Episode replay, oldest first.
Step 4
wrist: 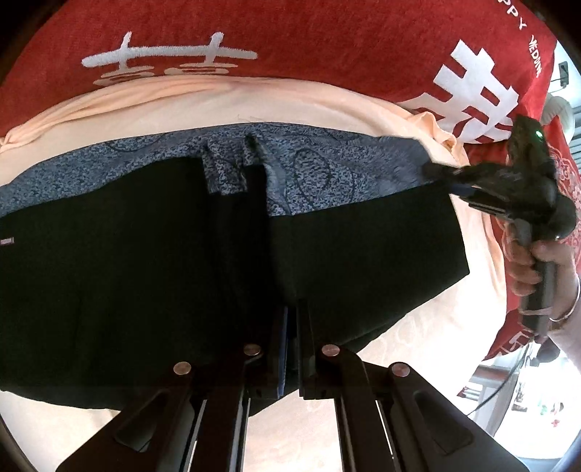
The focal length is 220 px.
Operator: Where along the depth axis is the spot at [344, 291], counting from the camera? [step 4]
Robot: 5.8 in
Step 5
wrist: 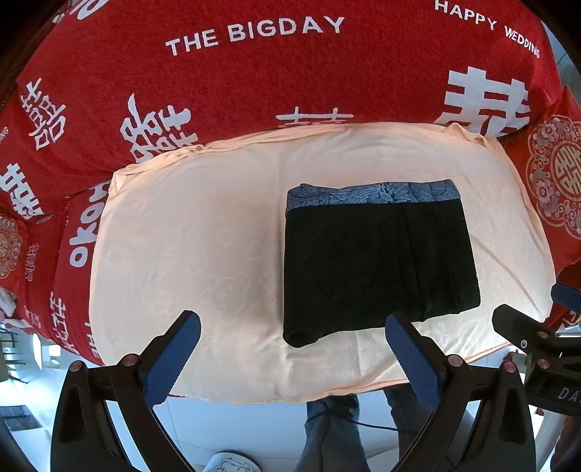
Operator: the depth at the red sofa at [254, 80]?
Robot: 11.8 in
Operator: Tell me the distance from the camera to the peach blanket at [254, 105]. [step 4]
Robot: 6.4 in
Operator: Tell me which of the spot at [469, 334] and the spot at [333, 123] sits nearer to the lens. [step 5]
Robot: the spot at [469, 334]
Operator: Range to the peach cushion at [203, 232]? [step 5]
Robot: 14.7 in
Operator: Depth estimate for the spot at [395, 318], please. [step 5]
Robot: 3.9 in
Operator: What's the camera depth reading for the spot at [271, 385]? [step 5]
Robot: 12.2 in
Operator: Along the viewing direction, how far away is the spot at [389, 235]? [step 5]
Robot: 10.3 in
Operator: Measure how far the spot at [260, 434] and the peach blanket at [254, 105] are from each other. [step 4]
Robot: 10.9 in
